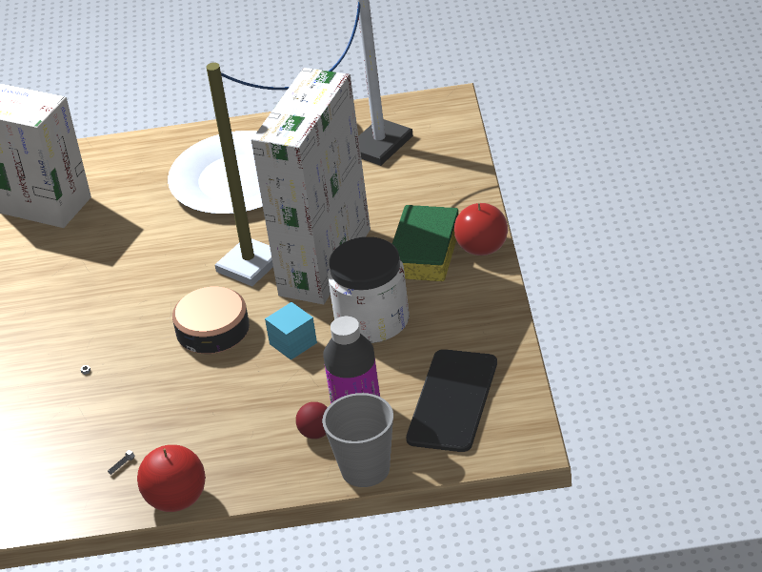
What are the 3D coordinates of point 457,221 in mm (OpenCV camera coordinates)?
(90, -75, 2224)

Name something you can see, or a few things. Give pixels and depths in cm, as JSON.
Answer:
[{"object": "phone", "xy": [451, 400], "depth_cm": 205.1}, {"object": "jar", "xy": [370, 287], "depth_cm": 209.0}]

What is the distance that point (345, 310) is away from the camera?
2117 mm

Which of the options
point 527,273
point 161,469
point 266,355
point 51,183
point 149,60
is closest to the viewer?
point 161,469

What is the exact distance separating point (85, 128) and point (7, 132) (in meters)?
1.516

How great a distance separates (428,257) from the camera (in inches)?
86.68

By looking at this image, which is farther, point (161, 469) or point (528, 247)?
point (528, 247)

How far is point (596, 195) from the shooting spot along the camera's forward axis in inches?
136.64

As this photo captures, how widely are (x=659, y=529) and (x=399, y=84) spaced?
1.285m

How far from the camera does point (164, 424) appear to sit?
207.9cm

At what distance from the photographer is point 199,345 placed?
2147mm

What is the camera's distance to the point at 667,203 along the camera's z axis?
3434 mm

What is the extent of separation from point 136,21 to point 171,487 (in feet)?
7.555

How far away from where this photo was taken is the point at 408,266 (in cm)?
220.9

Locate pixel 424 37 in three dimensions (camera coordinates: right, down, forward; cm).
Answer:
(8.9, -51.2, 392.5)

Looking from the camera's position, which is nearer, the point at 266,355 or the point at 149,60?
the point at 266,355

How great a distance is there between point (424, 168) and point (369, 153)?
73mm

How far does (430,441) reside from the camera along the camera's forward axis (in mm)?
2007
